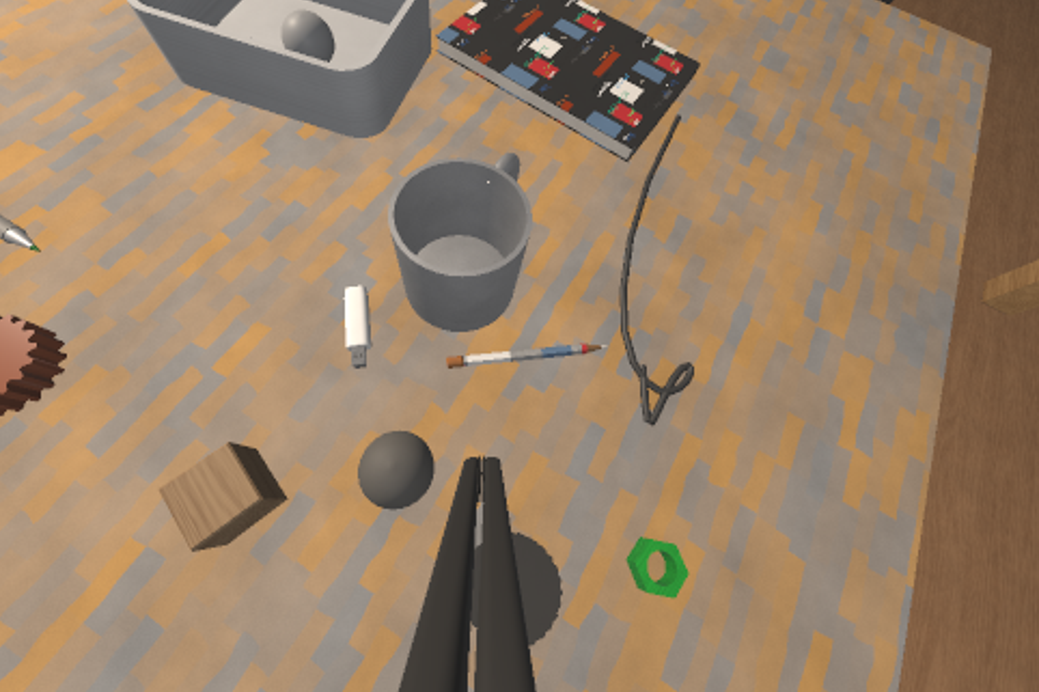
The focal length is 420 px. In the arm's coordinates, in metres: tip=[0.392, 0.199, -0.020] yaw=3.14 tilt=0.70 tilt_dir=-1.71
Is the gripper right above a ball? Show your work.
Ball: pixel (395, 471)
Spot straight below the gripper: (474, 472)
Error right in the picture: about -0.040 m
Error up in the picture: about 0.000 m
Picture right, in the arm's axes = (cos(yaw), sin(yaw)) = (cos(3.14), sin(3.14)) = (-1.000, 0.002)
Picture up, in the arm's axes = (-sin(yaw), cos(yaw)) = (-0.002, -1.000)
Move = error right * picture right + error up * picture up = -0.040 * (-1.000, 0.002) + 0.000 * (-0.002, -1.000) = (0.040, 0.000) m
Target = tip + move = (0.392, 0.199) + (0.040, 0.000) = (0.432, 0.199) m
Length of the move = sqrt(0.040^2 + 0.000^2) = 0.040 m
Lined up (within 0.02 m)? 0.040 >= 0.02, so no
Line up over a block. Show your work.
Block: pixel (223, 496)
Spot straight below the gripper: (474, 472)
Error right in the picture: about -0.121 m
Error up in the picture: about -0.009 m
Picture right, in the arm's axes = (cos(yaw), sin(yaw)) = (cos(3.14), sin(3.14)) = (-1.000, 0.002)
Picture up, in the arm's axes = (-sin(yaw), cos(yaw)) = (-0.002, -1.000)
Move = error right * picture right + error up * picture up = -0.121 * (-1.000, 0.002) + (-0.009) * (-0.002, -1.000) = (0.121, 0.009) m
Target = tip + move = (0.392, 0.199) + (0.121, 0.009) = (0.513, 0.208) m
Length of the move = sqrt(0.121^2 + 0.009^2) = 0.121 m
Already lined up (within 0.02 m)? 0.121 >= 0.02, so no
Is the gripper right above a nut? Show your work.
Nut: pixel (671, 572)
Spot straight below the gripper: (474, 472)
Error right in the picture: about 0.107 m
Error up in the picture: about -0.055 m
Picture right, in the arm's axes = (cos(yaw), sin(yaw)) = (cos(3.14), sin(3.14)) = (-1.000, 0.002)
Picture up, in the arm's axes = (-sin(yaw), cos(yaw)) = (-0.002, -1.000)
Move = error right * picture right + error up * picture up = 0.107 * (-1.000, 0.002) + (-0.055) * (-0.002, -1.000) = (-0.107, 0.055) m
Target = tip + move = (0.392, 0.199) + (-0.107, 0.055) = (0.285, 0.254) m
Length of the move = sqrt((-0.107)^2 + 0.055^2) = 0.120 m
Lined up (within 0.02 m)? 0.120 >= 0.02, so no
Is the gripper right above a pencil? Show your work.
Pencil: pixel (520, 354)
Spot straight below the gripper: (474, 472)
Error right in the picture: about 0.031 m
Error up in the picture: about 0.071 m
Picture right, in the arm's axes = (cos(yaw), sin(yaw)) = (cos(3.14), sin(3.14)) = (-1.000, 0.002)
Picture up, in the arm's axes = (-sin(yaw), cos(yaw)) = (-0.002, -1.000)
Move = error right * picture right + error up * picture up = 0.031 * (-1.000, 0.002) + 0.071 * (-0.002, -1.000) = (-0.031, -0.071) m
Target = tip + move = (0.392, 0.199) + (-0.031, -0.071) = (0.361, 0.128) m
Length of the move = sqrt((-0.031)^2 + (-0.071)^2) = 0.077 m
Lined up (within 0.02 m)? 0.077 >= 0.02, so no
